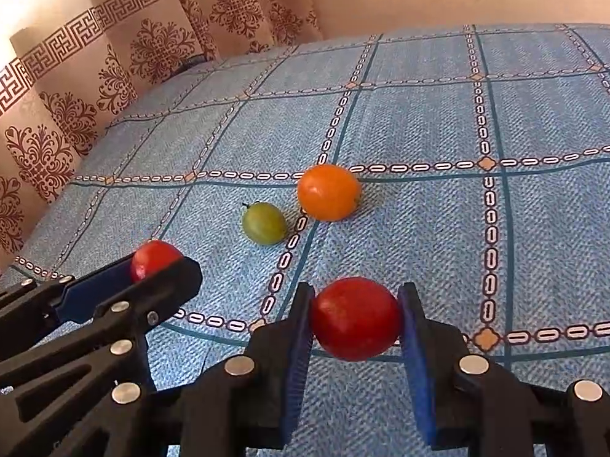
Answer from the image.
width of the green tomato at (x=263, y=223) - 3 centimeters.
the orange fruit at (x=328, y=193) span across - 4 centimeters.
